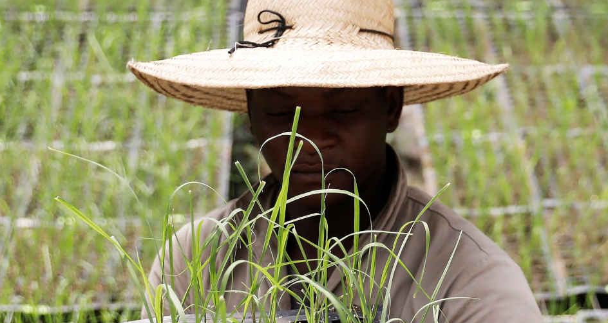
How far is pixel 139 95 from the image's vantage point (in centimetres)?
291

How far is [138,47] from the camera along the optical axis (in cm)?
303

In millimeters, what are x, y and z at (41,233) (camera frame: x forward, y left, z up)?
(2352, 802, -221)

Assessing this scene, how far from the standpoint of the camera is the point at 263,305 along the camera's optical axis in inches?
28.8

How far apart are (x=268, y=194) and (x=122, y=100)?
66.4 inches

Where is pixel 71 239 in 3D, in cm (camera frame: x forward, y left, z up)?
(216, 65, -22)

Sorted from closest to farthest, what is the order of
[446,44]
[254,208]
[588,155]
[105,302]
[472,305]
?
[472,305] < [254,208] < [105,302] < [588,155] < [446,44]

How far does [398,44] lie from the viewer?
10.2 feet

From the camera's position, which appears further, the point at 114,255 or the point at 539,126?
the point at 539,126

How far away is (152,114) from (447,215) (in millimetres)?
1856

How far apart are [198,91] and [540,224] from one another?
1.44 metres

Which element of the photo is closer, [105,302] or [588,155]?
[105,302]

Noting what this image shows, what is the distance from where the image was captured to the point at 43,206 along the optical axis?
7.71 feet

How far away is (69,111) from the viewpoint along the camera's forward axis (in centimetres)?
286

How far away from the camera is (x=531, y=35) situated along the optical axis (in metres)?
3.18

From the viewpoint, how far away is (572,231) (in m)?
2.44

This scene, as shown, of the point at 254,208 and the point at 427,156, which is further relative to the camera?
the point at 427,156

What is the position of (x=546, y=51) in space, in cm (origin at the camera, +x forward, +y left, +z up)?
(324, -103, 47)

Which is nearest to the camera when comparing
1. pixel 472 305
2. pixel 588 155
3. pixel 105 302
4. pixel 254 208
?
pixel 472 305

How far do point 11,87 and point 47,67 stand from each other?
0.16 metres

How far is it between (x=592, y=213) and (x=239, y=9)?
1662mm

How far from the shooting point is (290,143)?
68 cm

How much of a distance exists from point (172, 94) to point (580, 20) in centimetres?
256
